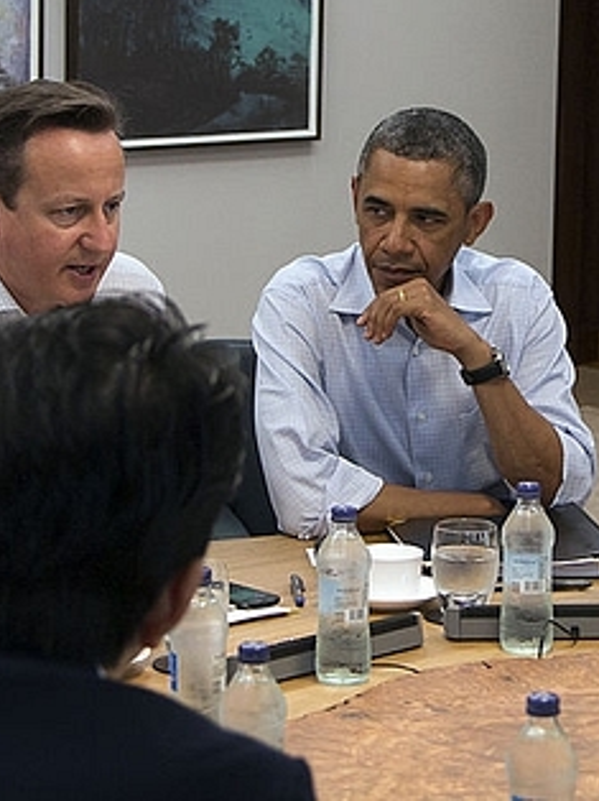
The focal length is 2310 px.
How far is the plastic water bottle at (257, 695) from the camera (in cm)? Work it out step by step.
Edge pixels: (265, 643), (249, 737)
Real size ≈ 10.6 cm
Size in the image = √((265 - 249)² + (737 - 643)²) = 95 px
Depth = focal length × real size / size in the image = 2310 × 10.6 / 95 = 257.7 cm
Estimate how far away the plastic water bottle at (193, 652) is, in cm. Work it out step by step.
Edge pixels: (205, 564), (198, 712)
Real size ≈ 17.7 cm
Size in the image = √((205 - 198)² + (712 - 564)²) = 148 px
Depth = focal length × real size / size in the image = 2310 × 17.7 / 148 = 276.3 cm
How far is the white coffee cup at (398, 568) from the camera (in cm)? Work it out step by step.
Edge pixels: (394, 542), (394, 599)
Real size ≈ 7.9 cm
Size in the image = 599 - 542 = 57 px
Depth = focal length × real size / size in the image = 2310 × 7.9 / 57 = 320.2 cm
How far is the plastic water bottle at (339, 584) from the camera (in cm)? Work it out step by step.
Edge pixels: (342, 504), (344, 685)
Real size ≈ 22.7 cm
Size in the image = √((344 - 342)² + (685 - 504)²) = 181 px
Depth = focal length × real size / size in the image = 2310 × 22.7 / 181 = 289.7 cm
